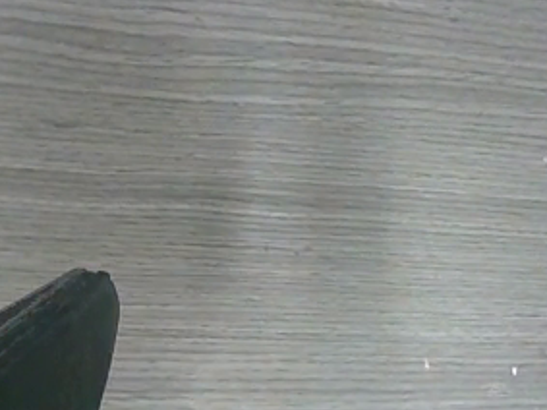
- Is the spot at (422, 292) out past 10 cm from the camera?
- yes
- depth of the spot at (62, 202)
(Unit: centimeters) Answer in a sentence.
- The photo places the spot at (62, 202) at a depth of 25 cm.
- distance camera the spot at (236, 294)
(Unit: centimeters) Tell me briefly.
- The camera depth at the spot at (236, 294) is 26 cm.
- How far does the spot at (422, 292) sit from the spot at (62, 202) in centimeters? Answer in a sentence.
- The spot at (422, 292) lies at a distance from the spot at (62, 202) of about 12 cm.
- If you stretched a string from the spot at (509, 122) straight to the spot at (462, 265), how long would it be in centimeters? Answer in a sentence.
- Going straight from the spot at (509, 122) to the spot at (462, 265) covers 5 cm.
- i need the depth for the spot at (325, 182)
(Unit: centimeters) Answer in a sentence.
- The photo places the spot at (325, 182) at a depth of 26 cm.
